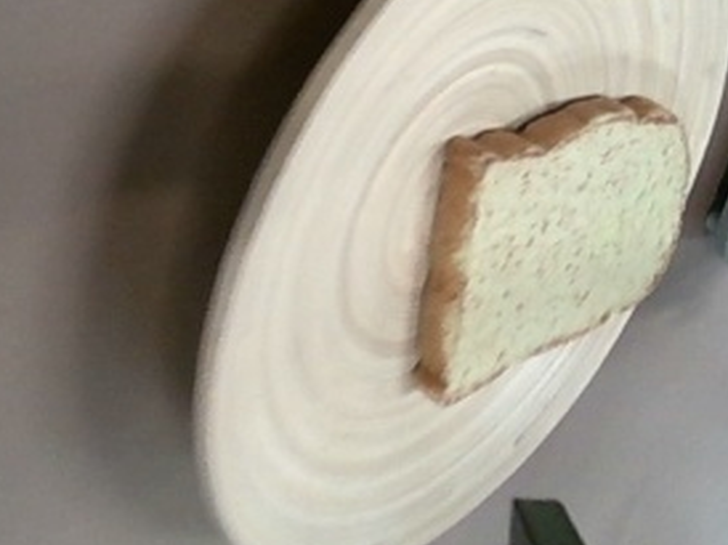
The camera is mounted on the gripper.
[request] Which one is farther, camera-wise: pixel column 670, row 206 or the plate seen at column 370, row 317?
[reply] pixel column 670, row 206
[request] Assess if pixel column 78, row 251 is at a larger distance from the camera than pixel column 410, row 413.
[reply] no
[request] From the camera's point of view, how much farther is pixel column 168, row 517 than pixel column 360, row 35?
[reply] approximately 109 millimetres
